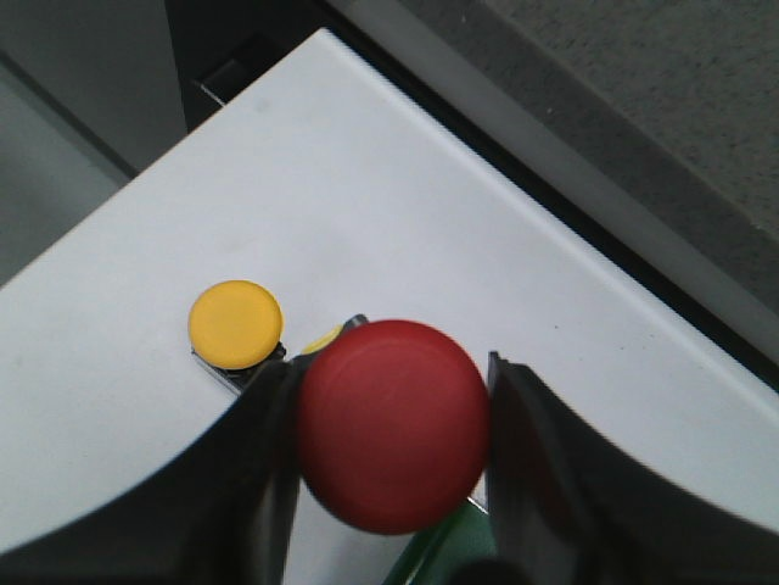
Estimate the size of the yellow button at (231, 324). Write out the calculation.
Real size ≈ 3.8 cm
Edge pixels: (189, 324), (282, 324)
Apparent size = 282 - 189 = 93 px
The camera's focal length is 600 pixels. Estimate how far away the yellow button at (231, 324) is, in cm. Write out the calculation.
Distance = focal length * real size / apparent size = 600 * 3.8 / 93 = 24.5 cm
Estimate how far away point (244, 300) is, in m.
0.253
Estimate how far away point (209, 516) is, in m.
0.067
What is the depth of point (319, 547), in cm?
29.3
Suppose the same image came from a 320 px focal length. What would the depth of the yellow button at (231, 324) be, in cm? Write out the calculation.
Distance = focal length * real size / apparent size = 320 * 3.8 / 93 = 13.1 cm
